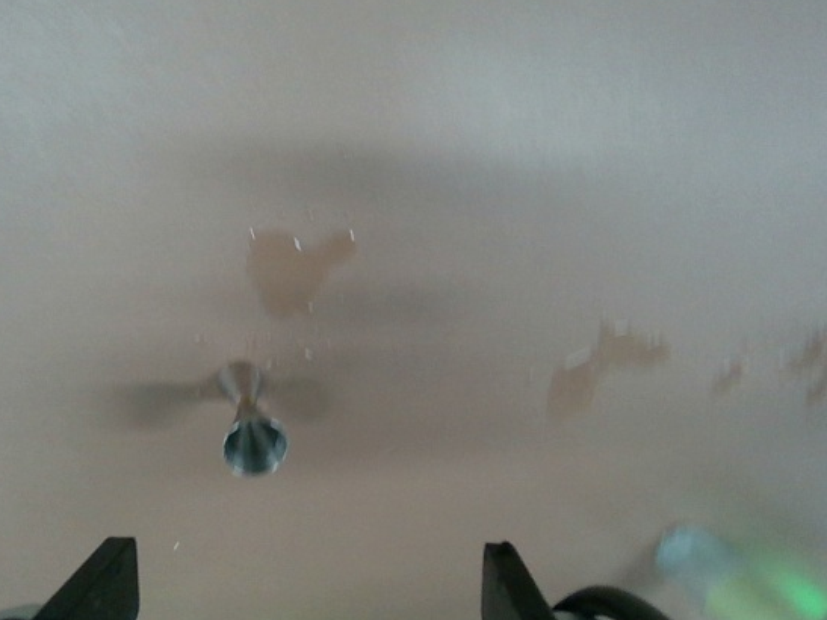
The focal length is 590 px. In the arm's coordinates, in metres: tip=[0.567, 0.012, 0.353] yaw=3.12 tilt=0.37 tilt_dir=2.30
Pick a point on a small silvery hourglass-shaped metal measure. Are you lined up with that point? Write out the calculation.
Small silvery hourglass-shaped metal measure: at (254, 445)
Spot straight below the gripper: (222, 280)
Gap right in the picture ≈ 0.006 m
Gap up in the picture ≈ -0.104 m
Picture right, in the arm's axes = (cos(yaw), sin(yaw)) = (cos(3.12), sin(3.12)) = (-1.000, 0.022)
Picture up, in the arm's axes = (-sin(yaw), cos(yaw)) = (-0.022, -1.000)
Move = gap right × picture right + gap up × picture up = 0.006 × (-1.000, 0.022) + (-0.104) × (-0.022, -1.000) = (-0.004, 0.104) m
Goal = tip + move = (0.567, 0.012) + (-0.004, 0.104) = (0.563, 0.116) m
Distance to move = √((-0.004)² + 0.104²) = 0.104 m
Lined up (within 0.02 m)? 0.104 ≥ 0.02, so no
